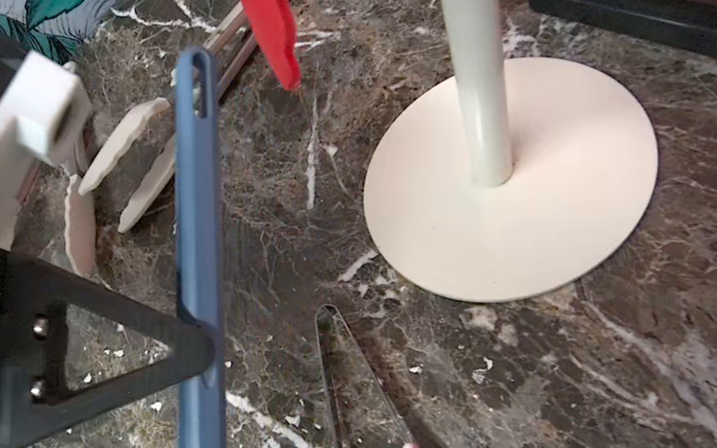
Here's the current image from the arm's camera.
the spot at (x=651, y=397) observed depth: 25.6 centimeters
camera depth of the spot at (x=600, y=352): 26.9 centimeters
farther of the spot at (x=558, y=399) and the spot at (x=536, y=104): the spot at (x=536, y=104)
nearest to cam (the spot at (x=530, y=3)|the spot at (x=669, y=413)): the spot at (x=669, y=413)
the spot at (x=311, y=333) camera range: 31.0 centimeters
